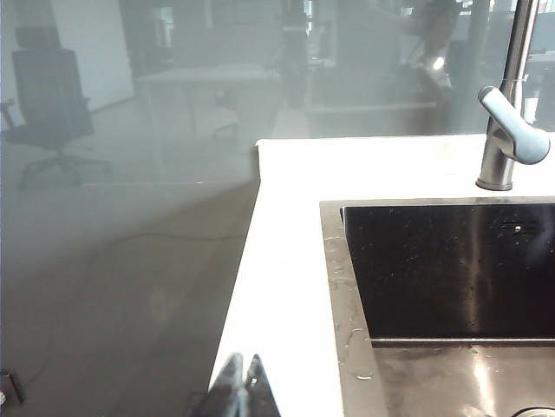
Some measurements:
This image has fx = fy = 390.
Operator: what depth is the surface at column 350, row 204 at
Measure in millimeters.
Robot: about 489 mm
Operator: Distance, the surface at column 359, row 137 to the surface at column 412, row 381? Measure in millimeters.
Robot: about 345 mm
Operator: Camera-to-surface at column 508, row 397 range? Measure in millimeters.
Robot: about 461 mm
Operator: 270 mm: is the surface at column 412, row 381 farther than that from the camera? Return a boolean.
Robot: true
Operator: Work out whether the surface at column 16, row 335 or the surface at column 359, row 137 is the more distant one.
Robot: the surface at column 16, row 335
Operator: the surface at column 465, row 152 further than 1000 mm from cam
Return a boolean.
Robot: false
